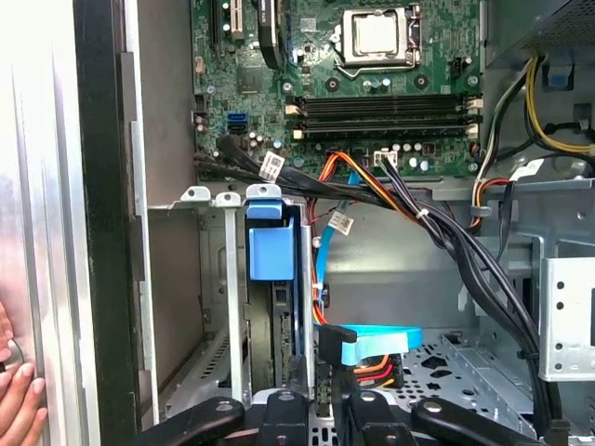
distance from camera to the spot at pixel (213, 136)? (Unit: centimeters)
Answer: Looks like 32 centimeters.
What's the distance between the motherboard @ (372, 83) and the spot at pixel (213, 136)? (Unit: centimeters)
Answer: It comes to 14 centimeters.
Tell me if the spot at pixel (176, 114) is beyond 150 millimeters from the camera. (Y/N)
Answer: Y.
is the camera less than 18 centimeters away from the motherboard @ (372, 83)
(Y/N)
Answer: N.
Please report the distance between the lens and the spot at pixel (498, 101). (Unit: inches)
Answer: 12 inches or so.
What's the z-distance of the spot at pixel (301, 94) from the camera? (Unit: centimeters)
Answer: The depth is 32 centimeters.
